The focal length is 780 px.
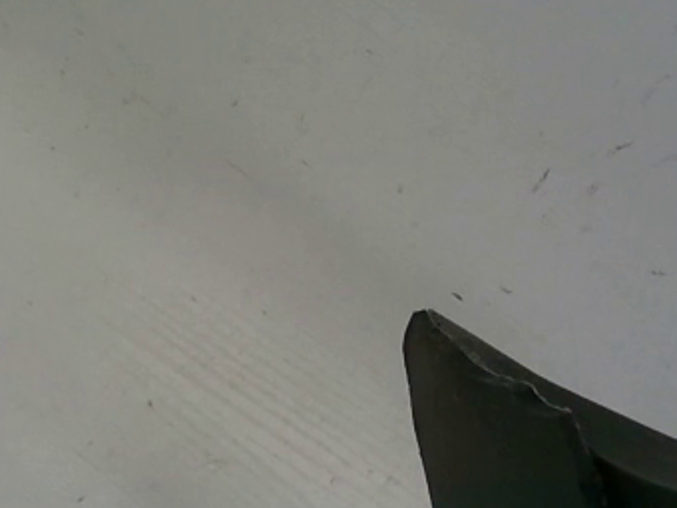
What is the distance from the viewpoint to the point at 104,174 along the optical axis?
0.321 metres

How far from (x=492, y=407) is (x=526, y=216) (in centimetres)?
25.8

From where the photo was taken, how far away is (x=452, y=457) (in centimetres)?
12.5

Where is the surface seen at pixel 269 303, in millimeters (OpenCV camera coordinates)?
(-29, 20, 320)

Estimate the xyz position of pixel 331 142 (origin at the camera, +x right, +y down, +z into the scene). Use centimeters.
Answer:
(-0.4, -4.9, 34.7)

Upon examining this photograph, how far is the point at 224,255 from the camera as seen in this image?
322 millimetres

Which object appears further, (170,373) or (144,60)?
(144,60)

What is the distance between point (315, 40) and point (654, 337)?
196 millimetres

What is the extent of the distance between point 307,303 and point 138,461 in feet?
0.302

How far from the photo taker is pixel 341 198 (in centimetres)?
34.0

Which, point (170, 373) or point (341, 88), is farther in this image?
point (341, 88)

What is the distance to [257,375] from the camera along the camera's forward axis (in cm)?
31.1

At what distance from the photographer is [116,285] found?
30.9 centimetres

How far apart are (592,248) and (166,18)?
216 mm

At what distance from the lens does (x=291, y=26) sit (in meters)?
0.360

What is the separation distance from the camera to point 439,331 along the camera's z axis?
0.449ft

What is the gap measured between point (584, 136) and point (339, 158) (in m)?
0.116

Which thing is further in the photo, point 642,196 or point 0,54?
point 642,196

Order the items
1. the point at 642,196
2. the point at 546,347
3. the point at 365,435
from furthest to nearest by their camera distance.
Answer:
the point at 642,196 > the point at 546,347 > the point at 365,435

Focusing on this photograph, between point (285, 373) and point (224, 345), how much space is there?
27mm

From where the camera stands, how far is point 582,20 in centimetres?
39.3

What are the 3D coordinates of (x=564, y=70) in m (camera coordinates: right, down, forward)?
(0.105, -0.086, 0.383)

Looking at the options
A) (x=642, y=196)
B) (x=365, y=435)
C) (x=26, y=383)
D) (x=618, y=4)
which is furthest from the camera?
(x=618, y=4)
